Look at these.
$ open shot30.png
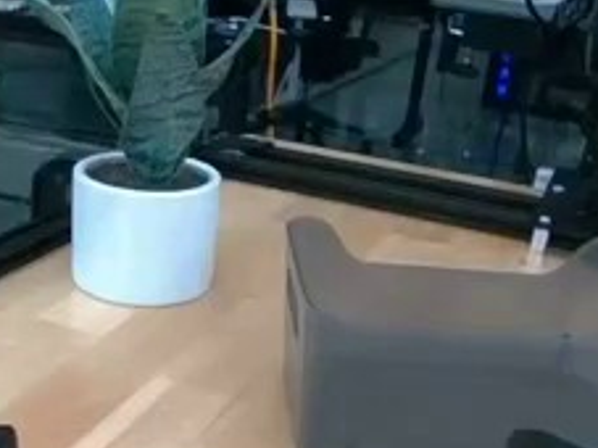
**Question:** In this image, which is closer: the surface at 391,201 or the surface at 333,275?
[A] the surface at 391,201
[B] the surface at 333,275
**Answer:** B

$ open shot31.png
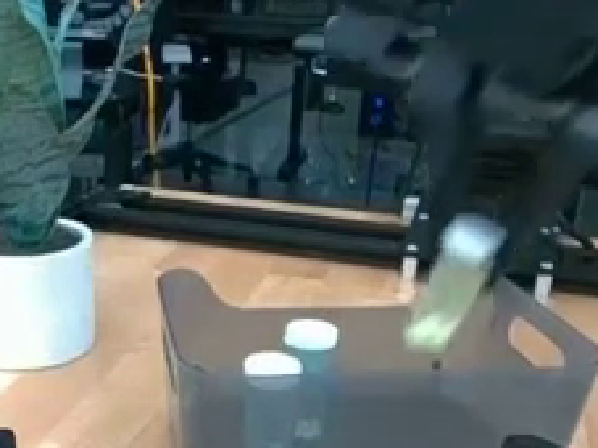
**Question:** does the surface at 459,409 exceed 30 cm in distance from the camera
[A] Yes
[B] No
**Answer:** A

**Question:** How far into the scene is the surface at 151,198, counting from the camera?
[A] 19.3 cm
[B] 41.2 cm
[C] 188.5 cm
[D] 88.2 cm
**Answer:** D

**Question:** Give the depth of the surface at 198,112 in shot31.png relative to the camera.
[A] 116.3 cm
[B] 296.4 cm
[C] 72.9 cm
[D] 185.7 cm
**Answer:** B

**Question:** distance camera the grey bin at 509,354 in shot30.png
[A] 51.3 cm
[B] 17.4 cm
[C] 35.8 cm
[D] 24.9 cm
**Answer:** C

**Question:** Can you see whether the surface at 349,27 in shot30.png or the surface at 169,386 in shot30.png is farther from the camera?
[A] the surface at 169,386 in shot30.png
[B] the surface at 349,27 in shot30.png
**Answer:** B

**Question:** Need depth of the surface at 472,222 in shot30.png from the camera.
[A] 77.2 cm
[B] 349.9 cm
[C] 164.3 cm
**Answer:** A

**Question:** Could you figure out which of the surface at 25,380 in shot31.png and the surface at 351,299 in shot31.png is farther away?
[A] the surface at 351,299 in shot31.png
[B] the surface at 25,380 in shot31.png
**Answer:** A

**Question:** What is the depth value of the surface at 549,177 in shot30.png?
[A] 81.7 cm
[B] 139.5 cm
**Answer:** A

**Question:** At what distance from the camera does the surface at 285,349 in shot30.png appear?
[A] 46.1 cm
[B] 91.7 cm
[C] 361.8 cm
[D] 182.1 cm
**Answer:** A

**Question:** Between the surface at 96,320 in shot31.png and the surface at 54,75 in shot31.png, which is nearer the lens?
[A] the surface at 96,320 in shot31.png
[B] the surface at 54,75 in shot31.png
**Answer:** B

